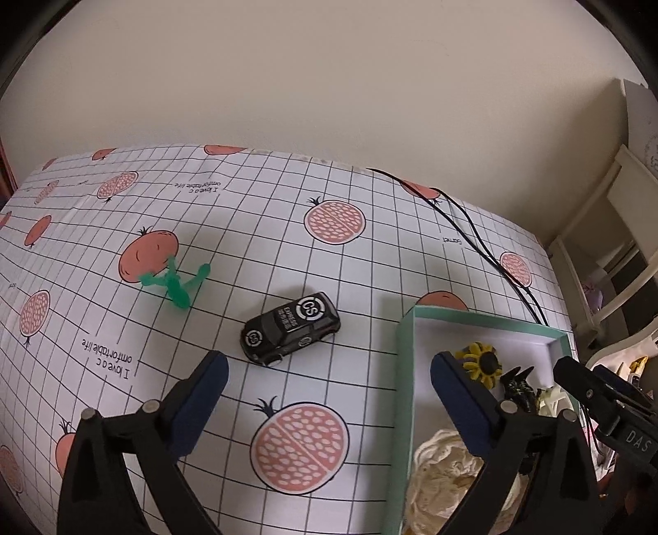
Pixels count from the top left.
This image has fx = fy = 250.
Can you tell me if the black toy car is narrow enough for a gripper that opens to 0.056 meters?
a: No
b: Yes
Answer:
b
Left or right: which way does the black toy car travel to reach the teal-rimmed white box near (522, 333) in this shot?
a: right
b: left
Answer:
a
